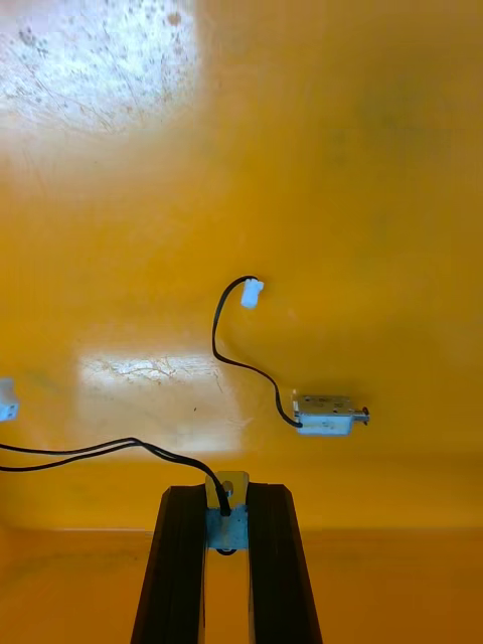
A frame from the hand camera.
Question: Is the separation between the spot at pixel (294, 370) and the camera under 60 mm?
Answer: no

Question: depth from camera for the spot at pixel (232, 100)
Answer: approx. 108 mm

Question: Order the spot at pixel (346, 18) and the spot at pixel (318, 365) by distance to the camera: which is closest?
Answer: the spot at pixel (346, 18)

Question: Which of these two is further from the camera: the spot at pixel (227, 410), the spot at pixel (19, 267)?
Answer: the spot at pixel (227, 410)

